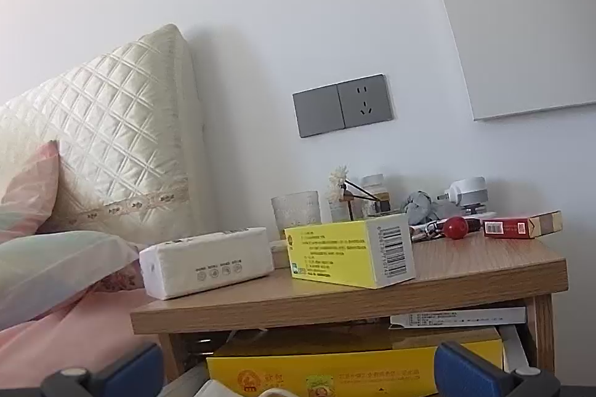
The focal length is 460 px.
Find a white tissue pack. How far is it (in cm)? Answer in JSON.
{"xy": [200, 263], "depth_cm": 48.1}
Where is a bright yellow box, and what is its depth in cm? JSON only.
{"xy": [368, 252], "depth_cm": 33.4}
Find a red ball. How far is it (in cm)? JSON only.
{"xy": [457, 227], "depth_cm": 54.7}
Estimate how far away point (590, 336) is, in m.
0.71
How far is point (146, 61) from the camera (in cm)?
78.6
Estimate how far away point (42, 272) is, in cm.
52.3
